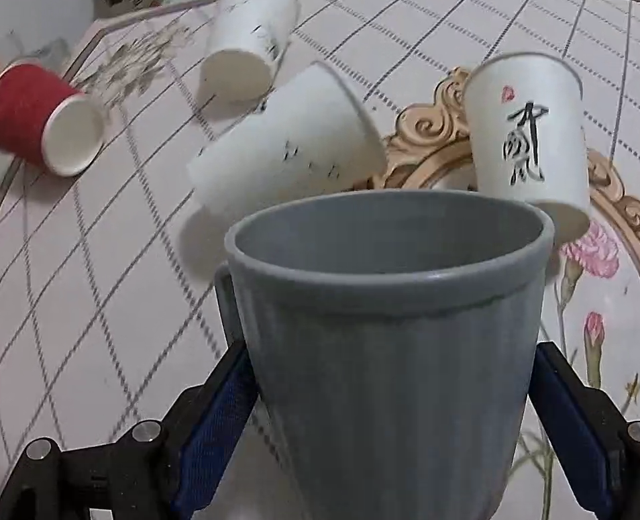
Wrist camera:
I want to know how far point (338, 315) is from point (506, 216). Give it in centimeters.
6.1 cm
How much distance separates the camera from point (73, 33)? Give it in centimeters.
70.5 cm
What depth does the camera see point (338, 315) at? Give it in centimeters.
7.1 cm
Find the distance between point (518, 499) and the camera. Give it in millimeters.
140 mm
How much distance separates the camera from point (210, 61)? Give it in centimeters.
25.4 cm
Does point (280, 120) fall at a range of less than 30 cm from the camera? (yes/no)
Yes
